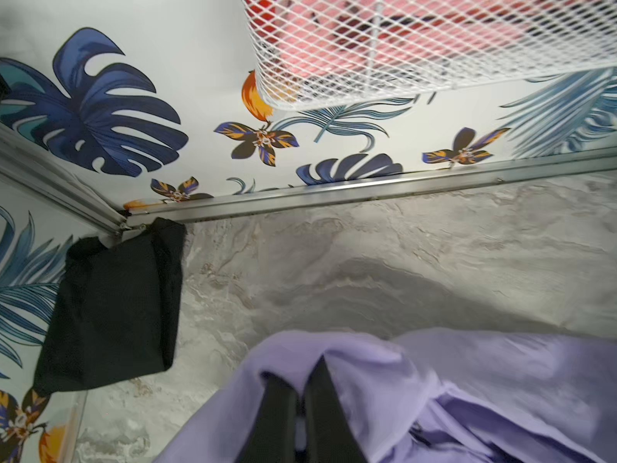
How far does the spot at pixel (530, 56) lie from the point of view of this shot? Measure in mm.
It's 144 mm away.

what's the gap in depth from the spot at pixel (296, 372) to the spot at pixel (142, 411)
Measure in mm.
The spot at pixel (142, 411) is farther by 289 mm.

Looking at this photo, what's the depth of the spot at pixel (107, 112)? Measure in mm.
Somewhere near 315 mm.

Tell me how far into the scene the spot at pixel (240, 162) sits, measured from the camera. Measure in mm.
Approximately 429 mm.

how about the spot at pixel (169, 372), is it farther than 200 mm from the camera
Yes.

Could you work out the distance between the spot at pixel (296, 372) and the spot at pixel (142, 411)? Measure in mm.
Just about 420 mm.

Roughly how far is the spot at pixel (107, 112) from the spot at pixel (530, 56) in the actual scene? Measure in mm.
That's roughly 422 mm.

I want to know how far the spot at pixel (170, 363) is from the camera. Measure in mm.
Estimated at 382 mm.

